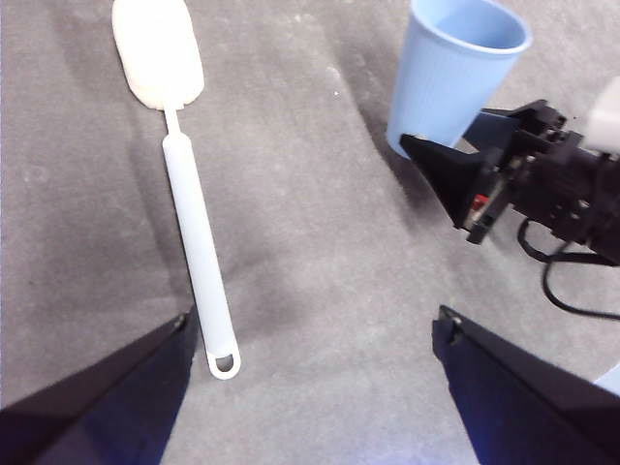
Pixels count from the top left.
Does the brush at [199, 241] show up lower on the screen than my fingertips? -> No
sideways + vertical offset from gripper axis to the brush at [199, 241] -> 77 mm to the left, 34 mm down
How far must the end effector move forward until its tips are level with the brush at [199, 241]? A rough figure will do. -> Roughly 152 mm
